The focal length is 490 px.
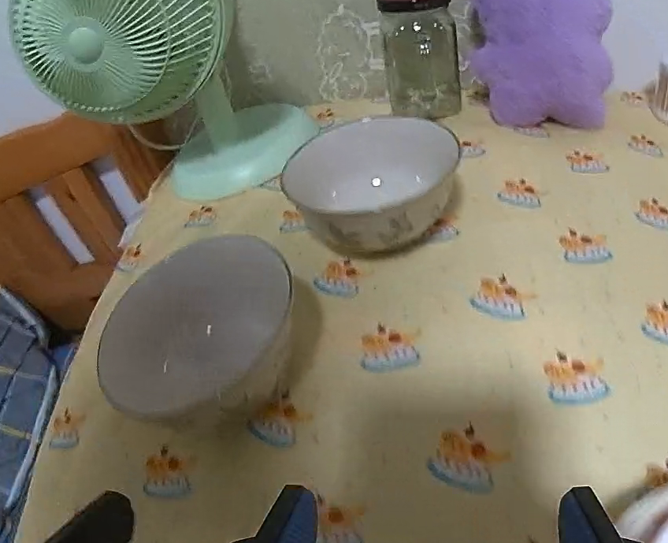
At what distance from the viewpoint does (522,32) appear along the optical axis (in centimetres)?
39.9

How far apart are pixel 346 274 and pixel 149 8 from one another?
0.848 feet

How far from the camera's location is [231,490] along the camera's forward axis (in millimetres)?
258

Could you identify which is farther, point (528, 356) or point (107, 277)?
point (107, 277)

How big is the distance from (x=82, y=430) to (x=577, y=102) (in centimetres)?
51.3

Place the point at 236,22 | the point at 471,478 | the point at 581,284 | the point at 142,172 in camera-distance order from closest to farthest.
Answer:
the point at 471,478, the point at 581,284, the point at 236,22, the point at 142,172

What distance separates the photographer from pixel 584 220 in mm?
340

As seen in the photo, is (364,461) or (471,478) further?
(364,461)

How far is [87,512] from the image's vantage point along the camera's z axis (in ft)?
0.39

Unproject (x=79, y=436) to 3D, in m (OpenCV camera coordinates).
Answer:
(-0.197, 0.109, 0.316)

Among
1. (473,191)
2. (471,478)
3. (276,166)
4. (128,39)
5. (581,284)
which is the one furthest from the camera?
(276,166)

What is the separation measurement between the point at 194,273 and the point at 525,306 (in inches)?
8.44

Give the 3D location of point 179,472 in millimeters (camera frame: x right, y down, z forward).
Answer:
(-101, 118, 275)

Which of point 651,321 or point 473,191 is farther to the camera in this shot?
point 473,191

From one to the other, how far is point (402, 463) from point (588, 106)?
1.251 ft

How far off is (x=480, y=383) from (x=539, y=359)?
0.04m

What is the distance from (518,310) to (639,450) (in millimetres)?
119

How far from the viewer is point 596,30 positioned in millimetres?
380

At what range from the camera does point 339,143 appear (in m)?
0.38

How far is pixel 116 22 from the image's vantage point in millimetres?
311

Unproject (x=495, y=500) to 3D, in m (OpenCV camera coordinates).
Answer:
(0.079, 0.114, 0.215)

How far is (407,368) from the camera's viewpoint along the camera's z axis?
0.934 feet

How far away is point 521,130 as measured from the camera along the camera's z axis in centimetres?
44.9
